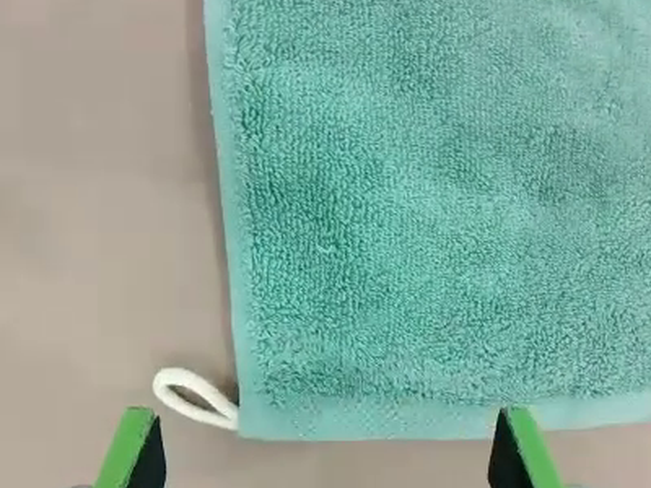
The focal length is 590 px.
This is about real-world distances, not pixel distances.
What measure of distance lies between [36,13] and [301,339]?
13.4 cm

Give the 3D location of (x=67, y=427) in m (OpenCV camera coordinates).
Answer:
(-0.096, 0.068, 0.198)

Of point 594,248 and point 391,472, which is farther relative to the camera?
point 391,472

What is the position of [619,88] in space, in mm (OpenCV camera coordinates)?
(94, -50, 168)

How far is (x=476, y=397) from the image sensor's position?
7.78 inches

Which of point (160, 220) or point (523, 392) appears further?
point (523, 392)

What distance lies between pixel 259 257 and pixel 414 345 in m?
0.058

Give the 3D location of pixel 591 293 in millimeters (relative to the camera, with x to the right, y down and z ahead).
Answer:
(91, 16, 188)

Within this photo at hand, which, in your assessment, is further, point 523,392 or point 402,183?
point 523,392

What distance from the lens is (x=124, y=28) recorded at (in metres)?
0.160

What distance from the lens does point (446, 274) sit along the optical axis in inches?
7.24

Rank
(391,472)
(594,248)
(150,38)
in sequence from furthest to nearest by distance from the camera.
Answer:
(391,472) → (594,248) → (150,38)

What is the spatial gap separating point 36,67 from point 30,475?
158 millimetres

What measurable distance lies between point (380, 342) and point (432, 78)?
85 millimetres

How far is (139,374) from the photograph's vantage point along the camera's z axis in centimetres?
19.3

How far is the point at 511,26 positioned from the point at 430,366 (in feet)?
0.369

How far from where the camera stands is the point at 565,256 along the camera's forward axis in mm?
183

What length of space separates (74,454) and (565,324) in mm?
187

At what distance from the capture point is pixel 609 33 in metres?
0.163

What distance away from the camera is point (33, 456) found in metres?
0.202

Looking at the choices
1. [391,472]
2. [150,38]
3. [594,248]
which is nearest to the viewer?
[150,38]

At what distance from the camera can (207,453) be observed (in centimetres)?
20.2

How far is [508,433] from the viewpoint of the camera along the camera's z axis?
0.121 meters
